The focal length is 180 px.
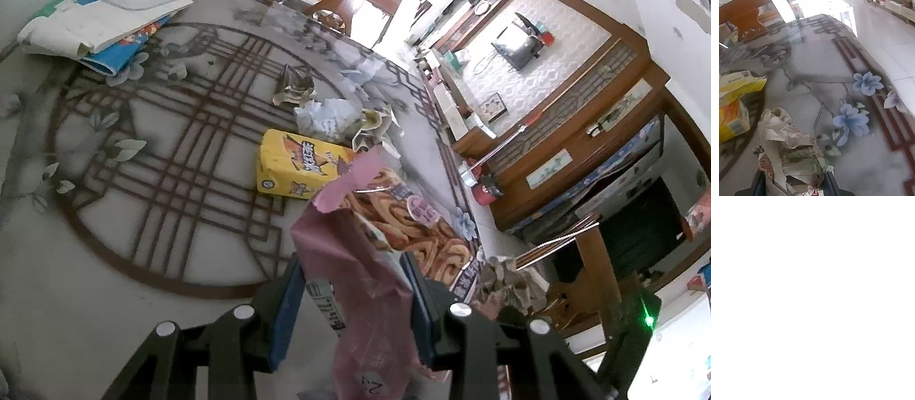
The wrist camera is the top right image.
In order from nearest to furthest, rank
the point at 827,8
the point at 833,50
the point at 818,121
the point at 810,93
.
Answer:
the point at 818,121, the point at 810,93, the point at 833,50, the point at 827,8

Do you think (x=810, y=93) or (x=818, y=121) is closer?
(x=818, y=121)

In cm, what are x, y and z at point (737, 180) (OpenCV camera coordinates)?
(-11.5, 11.6, 21.6)

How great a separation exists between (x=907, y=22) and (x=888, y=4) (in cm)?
55.7

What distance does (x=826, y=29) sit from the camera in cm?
52.3

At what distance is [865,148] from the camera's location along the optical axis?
214mm

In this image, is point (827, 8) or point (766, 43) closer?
point (766, 43)

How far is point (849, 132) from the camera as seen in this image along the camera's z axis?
23.7 cm

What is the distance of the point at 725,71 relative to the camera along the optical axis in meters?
0.501

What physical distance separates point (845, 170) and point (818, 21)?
0.544 metres

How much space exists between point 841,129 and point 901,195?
12.1 cm

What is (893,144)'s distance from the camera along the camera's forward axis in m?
0.208

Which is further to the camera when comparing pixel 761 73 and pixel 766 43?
pixel 766 43

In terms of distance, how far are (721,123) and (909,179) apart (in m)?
0.288

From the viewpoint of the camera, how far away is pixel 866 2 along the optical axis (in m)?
3.353

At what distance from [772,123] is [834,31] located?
0.439 metres

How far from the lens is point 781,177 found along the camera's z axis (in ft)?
0.353

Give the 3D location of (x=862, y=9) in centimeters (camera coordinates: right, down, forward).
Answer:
(89.4, -169.8, 297.6)

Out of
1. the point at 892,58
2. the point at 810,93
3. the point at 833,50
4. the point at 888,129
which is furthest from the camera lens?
the point at 892,58

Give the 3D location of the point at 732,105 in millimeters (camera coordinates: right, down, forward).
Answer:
(-145, 9, 283)

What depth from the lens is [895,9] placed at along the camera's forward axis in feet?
7.904

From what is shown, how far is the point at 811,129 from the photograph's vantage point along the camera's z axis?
0.837 ft

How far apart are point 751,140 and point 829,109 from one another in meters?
0.135
